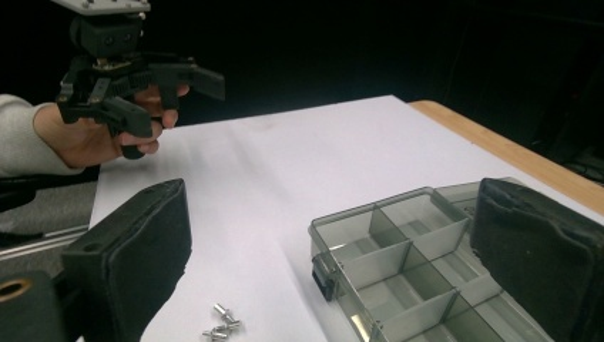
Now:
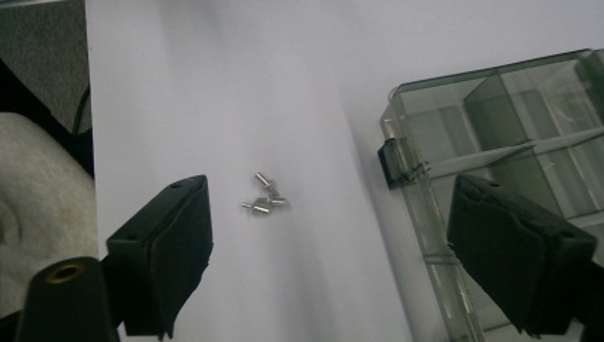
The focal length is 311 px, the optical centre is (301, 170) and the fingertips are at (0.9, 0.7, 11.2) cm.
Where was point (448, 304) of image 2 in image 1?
out of view
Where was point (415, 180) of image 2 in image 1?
[337, 278]
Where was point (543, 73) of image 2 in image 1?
[412, 206]
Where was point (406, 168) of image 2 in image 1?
[328, 272]
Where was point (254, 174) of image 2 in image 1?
[212, 306]
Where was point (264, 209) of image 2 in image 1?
[222, 334]
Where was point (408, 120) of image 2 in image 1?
[323, 241]
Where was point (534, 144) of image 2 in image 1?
[413, 240]
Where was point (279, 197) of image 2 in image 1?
[235, 321]
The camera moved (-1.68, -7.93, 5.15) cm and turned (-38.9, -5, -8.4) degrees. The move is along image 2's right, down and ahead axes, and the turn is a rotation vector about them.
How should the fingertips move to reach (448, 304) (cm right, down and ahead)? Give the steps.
In image 1: out of view, so can't triangulate
Depth ≈ 17.1 cm
Right of the camera = (x − centre x) × depth / focal length = (448 − 301) × 17.1 / 311 = 8.1 cm
Down from the camera = (y − centre y) × depth / focal length = (304 − 170) × 17.1 / 311 = 7.4 cm
From the fingertips = (right, down, depth) − fingertips = (8.1, 7.4, 17.1) − (0.9, 0.7, 11.2) = (7.2, 6.7, 5.9) cm
If I closed now, would that point be between the fingertips? no
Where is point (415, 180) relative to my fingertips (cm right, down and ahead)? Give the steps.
In image 1: (337, 278)
Lens distortion: small
Without the rotation = (337, 278) rotated by (38.9, 5, 8.4) degrees = (365, 65)
Parallax in y = 65 − 180 = -115 px
Pixels from centre = 65 − 170 = -105 px
Depth = (focal length × move down − pixels from centre × move ahead) / parallax = (311 × (-7.93) − (-105) × 5.15) / (-115) = (-2466.23 − (-540.75)) / (-115) = -1925.48 / (-115) = 16.7 cm
Right of the camera = (x − centre x) × depth / focal length = (415 − 301) × 16.7 / 311 = 6.1 cm
Down from the camera = (y − centre y) × depth / focal length = (180 − 170) × 16.7 / 311 = 0.5 cm
From the fingertips = (right, down, depth) − fingertips = (6.1, 0.5, 16.7) − (0.9, 0.7, 11.2) = (5.2, -0.2, 5.5) cm
If I closed now, would that point be between the fingertips? no
